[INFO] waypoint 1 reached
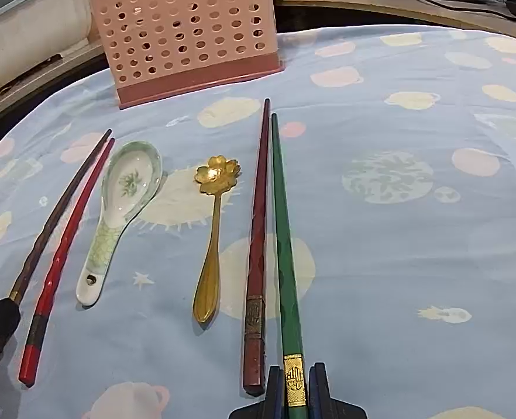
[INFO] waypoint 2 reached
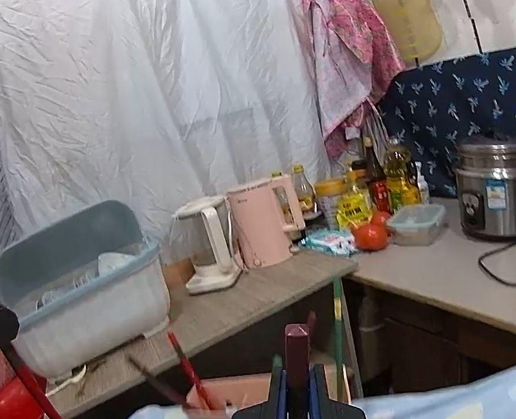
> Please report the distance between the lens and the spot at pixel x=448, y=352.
31.4 inches.
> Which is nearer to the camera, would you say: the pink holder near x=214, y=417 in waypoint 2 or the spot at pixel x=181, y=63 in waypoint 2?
The pink holder near x=214, y=417 in waypoint 2.
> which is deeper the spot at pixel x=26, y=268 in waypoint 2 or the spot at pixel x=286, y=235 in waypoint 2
The spot at pixel x=286, y=235 in waypoint 2.
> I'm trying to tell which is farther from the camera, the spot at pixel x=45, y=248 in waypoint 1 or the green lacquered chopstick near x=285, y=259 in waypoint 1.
The spot at pixel x=45, y=248 in waypoint 1.
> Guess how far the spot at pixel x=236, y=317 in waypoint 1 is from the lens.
5.7 inches.
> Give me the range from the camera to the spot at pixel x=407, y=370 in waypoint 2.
38.1 inches.
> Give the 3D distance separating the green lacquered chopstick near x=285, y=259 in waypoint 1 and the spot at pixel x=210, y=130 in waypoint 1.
6.2 inches.
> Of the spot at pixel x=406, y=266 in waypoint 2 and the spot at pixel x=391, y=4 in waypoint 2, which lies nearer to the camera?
The spot at pixel x=406, y=266 in waypoint 2.
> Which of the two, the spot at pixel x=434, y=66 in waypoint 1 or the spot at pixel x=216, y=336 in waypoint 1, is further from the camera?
The spot at pixel x=434, y=66 in waypoint 1.
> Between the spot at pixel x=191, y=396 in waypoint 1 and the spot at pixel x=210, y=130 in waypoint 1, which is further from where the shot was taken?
The spot at pixel x=210, y=130 in waypoint 1.
